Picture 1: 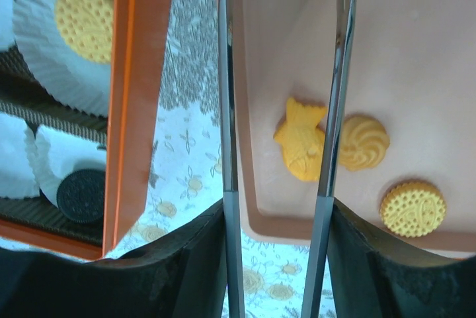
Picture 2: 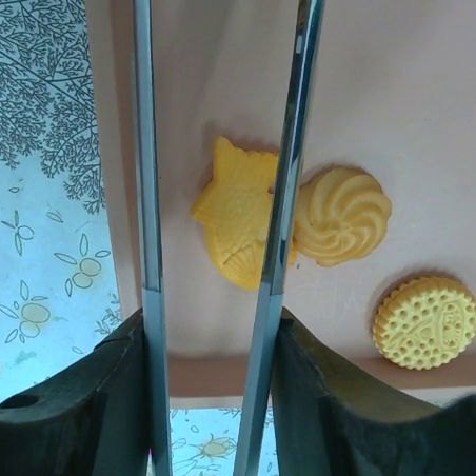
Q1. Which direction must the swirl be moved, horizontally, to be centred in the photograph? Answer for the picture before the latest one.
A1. left

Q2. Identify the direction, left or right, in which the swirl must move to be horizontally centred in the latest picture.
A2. left

